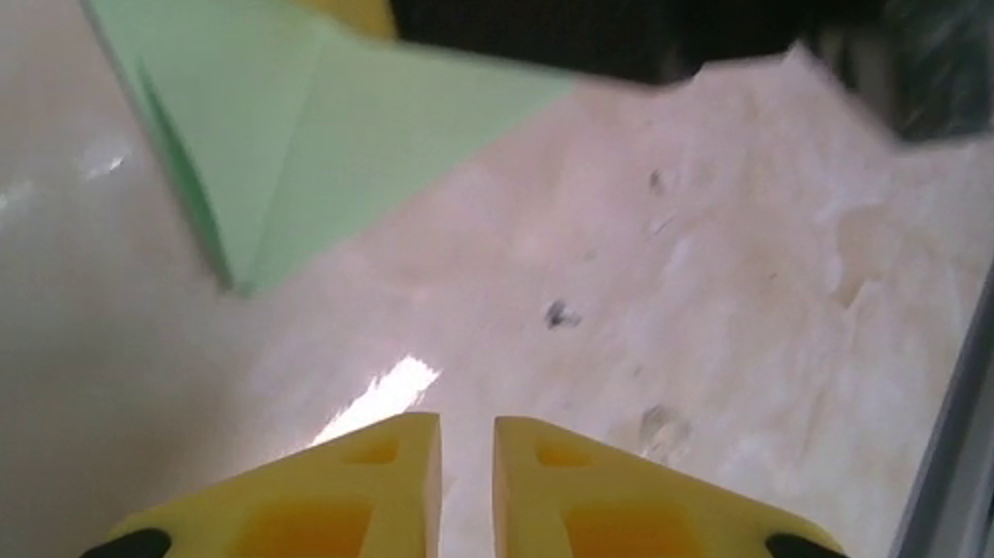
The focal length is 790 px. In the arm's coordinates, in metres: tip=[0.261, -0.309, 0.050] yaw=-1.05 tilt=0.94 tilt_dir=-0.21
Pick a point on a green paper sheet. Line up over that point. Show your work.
Green paper sheet: pixel (291, 127)
Going straight down, the gripper lands at: (306, 420)
Error right in the image ≈ -0.005 m
Error up in the image ≈ 0.046 m
Image right, in the arm's axes = (cos(yaw), sin(yaw)) = (cos(-1.05), sin(-1.05)) = (0.498, -0.867)
Image up, in the arm's axes = (-sin(yaw), cos(yaw)) = (0.867, 0.498)
Move = error right × image right + error up × image up = -0.005 × (0.498, -0.867) + 0.046 × (0.867, 0.498) = (0.037, 0.027) m
Target = tip + move = (0.261, -0.309) + (0.037, 0.027) = (0.298, -0.282) m
Distance to move = √(0.037² + 0.027²) = 0.046 m
Lined up already (within 0.02 m)? 0.046 ≥ 0.02, so no
